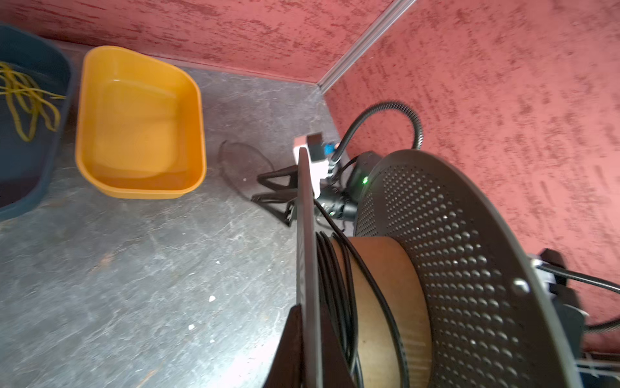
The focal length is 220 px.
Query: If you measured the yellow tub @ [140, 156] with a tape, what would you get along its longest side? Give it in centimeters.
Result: I'd put the yellow tub @ [140, 156] at 24.9 centimeters.
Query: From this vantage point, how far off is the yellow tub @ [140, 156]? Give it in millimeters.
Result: Depth: 393 millimeters.
